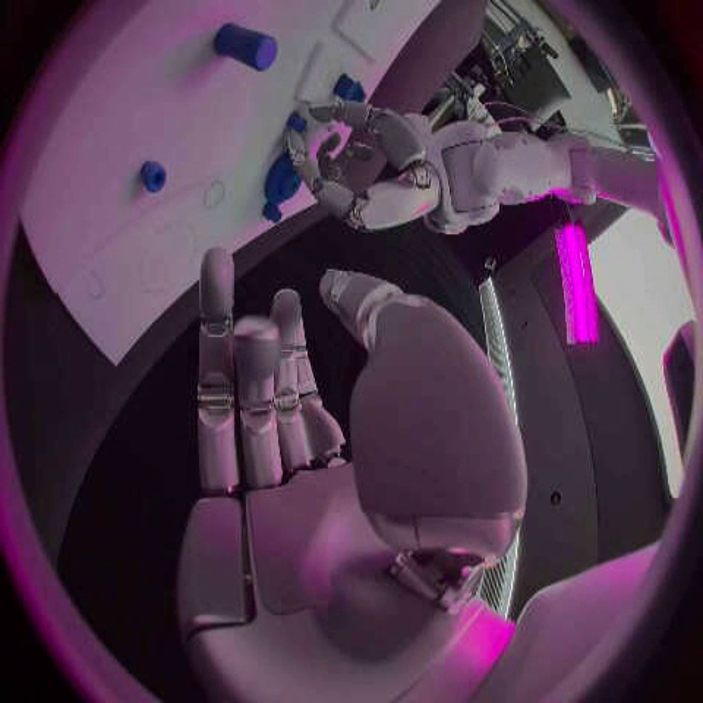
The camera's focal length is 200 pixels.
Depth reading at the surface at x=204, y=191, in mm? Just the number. 117
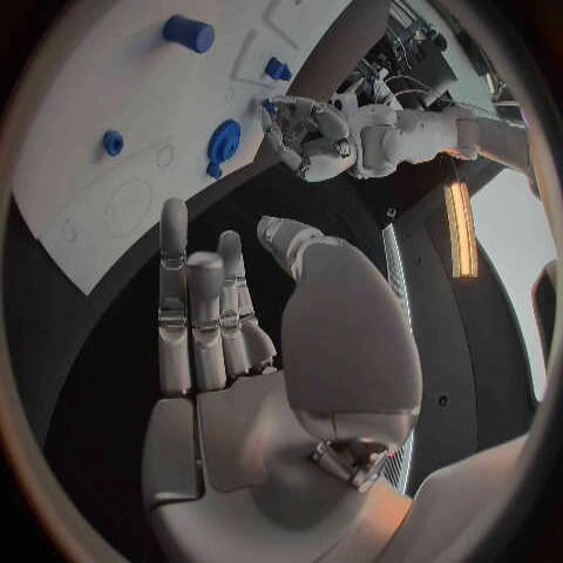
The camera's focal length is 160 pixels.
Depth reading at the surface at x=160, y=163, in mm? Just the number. 124
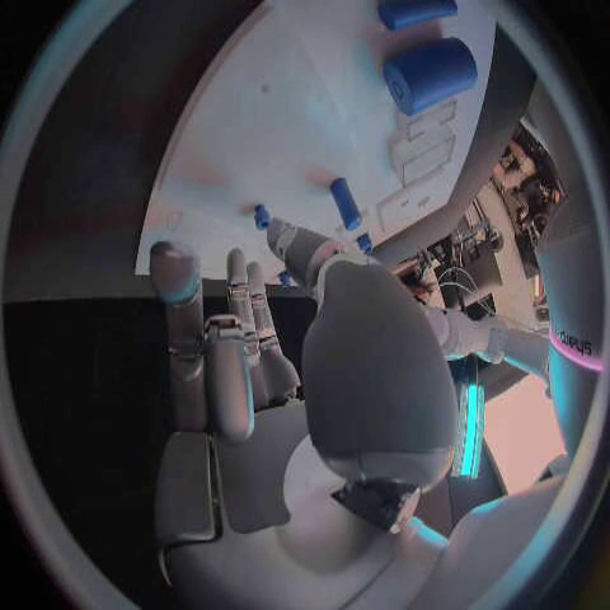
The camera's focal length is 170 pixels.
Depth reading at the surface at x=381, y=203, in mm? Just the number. 205
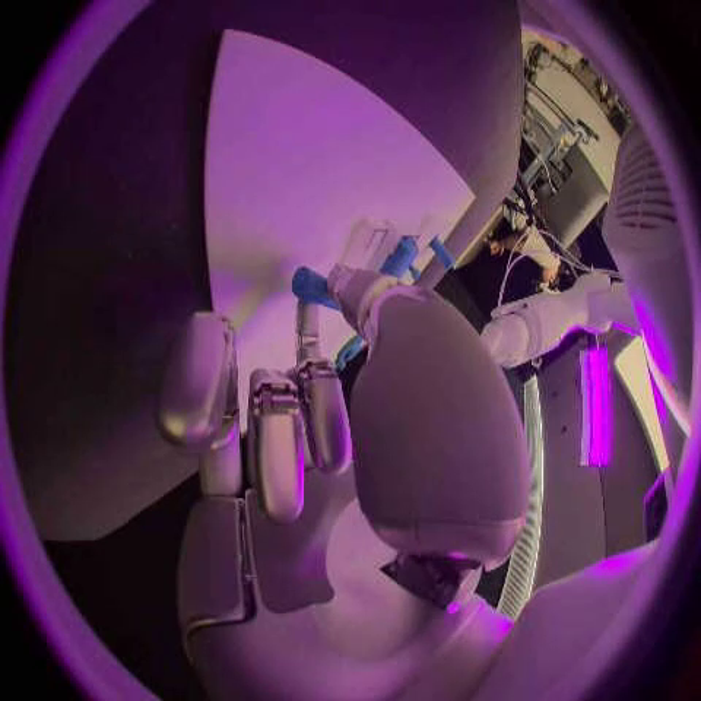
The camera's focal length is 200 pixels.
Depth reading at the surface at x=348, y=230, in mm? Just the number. 137
